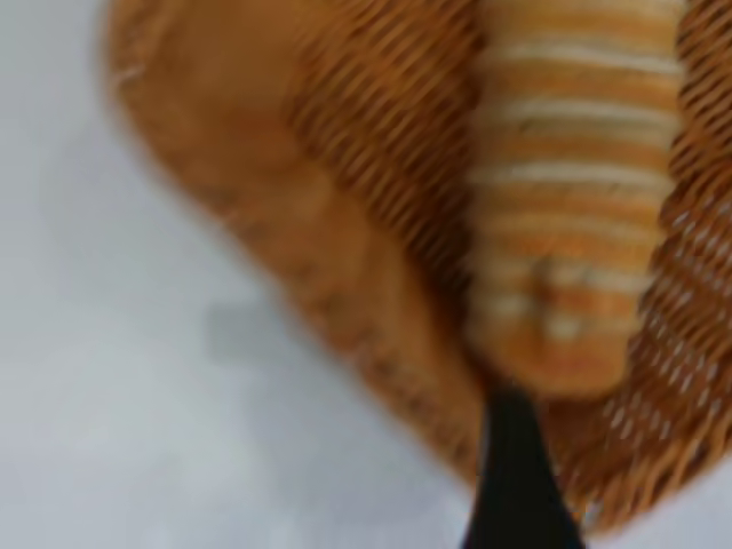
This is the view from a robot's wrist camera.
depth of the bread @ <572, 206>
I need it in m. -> 0.218m
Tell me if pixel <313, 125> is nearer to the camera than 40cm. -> yes
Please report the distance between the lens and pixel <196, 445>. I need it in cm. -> 29.6cm
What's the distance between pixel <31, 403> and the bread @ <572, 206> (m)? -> 0.224m
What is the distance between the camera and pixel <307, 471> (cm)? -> 30.2cm
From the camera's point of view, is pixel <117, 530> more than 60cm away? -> no
